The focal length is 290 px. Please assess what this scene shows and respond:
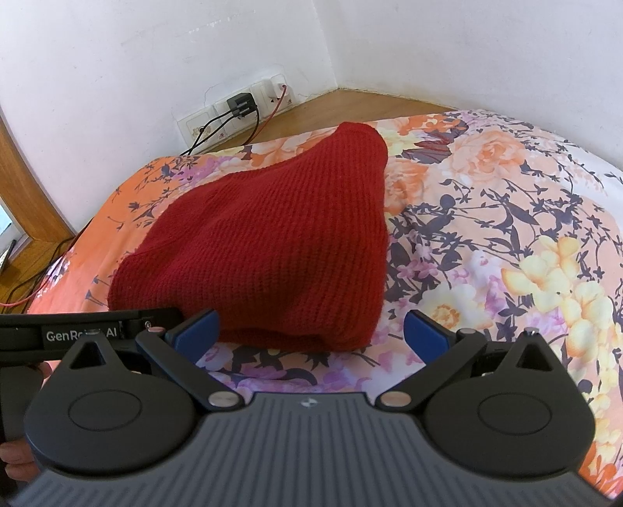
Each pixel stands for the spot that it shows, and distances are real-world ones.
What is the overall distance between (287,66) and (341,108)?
0.628 ft

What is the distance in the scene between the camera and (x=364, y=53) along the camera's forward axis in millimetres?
574

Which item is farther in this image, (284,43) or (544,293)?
(284,43)

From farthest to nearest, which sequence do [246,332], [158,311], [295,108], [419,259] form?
[295,108] > [419,259] > [246,332] > [158,311]

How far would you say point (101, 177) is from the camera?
19.88 inches

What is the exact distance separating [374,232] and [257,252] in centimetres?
6.9

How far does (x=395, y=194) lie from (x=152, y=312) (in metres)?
0.29

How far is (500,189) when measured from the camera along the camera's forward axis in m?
0.29

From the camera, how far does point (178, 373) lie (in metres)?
0.06

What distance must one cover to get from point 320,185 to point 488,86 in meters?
0.43

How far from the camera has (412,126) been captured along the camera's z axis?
1.466 feet

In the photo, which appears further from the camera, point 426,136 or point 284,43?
point 284,43

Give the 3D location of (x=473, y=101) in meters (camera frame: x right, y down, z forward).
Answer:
(0.300, -0.269, 0.435)

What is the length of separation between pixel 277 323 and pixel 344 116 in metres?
0.52

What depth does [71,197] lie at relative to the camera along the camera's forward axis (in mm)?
475

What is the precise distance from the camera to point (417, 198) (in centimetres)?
31.5

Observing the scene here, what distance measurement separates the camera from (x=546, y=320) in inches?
6.75

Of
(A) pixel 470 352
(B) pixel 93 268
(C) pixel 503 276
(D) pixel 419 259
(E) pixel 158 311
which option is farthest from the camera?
(B) pixel 93 268

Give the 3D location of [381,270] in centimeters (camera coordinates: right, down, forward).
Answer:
(3.8, 1.4, 16.1)

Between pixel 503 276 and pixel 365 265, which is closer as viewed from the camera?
pixel 365 265

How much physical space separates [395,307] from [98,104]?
65.0 centimetres

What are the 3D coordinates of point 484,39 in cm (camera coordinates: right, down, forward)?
(28.6, -34.3, 32.9)

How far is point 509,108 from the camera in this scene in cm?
37.7
